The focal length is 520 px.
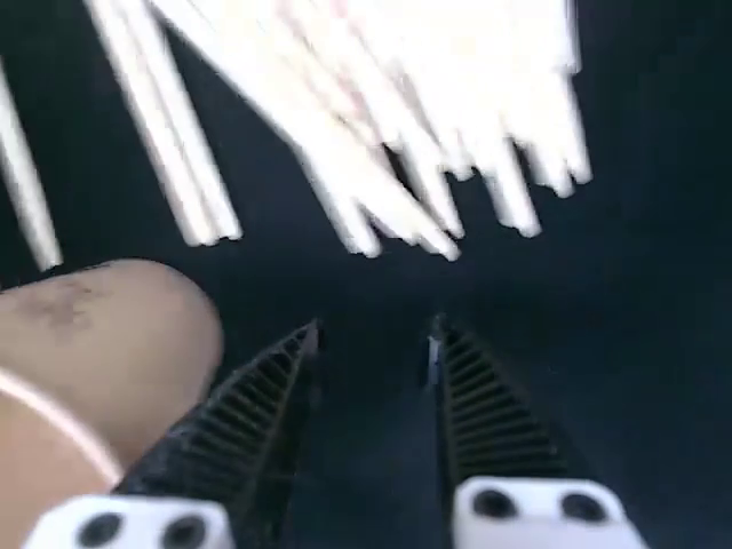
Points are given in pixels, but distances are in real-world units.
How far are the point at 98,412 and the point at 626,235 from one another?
0.456 ft

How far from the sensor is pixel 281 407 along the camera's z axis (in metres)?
0.10

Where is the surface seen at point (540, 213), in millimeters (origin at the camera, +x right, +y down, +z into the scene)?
(50, -15, 145)

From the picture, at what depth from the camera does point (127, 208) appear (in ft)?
0.49

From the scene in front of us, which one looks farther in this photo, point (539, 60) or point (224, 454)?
point (539, 60)

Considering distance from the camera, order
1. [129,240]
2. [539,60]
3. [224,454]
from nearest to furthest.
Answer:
[224,454], [539,60], [129,240]

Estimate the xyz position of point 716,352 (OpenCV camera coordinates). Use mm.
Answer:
(112, 27, 163)

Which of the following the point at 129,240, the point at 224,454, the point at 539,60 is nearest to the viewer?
the point at 224,454

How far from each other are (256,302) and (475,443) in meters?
0.09

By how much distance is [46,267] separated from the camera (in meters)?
0.16

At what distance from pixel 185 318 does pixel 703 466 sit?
0.606ft

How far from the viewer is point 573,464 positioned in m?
0.09

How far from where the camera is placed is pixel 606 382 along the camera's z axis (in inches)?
6.70

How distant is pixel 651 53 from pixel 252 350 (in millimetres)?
140

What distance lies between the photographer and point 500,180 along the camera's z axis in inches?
5.46

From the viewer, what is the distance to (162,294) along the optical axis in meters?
0.15

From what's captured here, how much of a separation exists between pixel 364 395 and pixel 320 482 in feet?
0.15

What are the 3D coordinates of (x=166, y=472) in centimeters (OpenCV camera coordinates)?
(-3.2, 3.4, 8.6)

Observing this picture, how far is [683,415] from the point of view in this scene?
0.573 feet

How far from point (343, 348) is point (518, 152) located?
0.08 meters

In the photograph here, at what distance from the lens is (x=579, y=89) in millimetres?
129

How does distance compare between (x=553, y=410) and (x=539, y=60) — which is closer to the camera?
(x=539, y=60)

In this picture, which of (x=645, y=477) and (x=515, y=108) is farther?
(x=645, y=477)
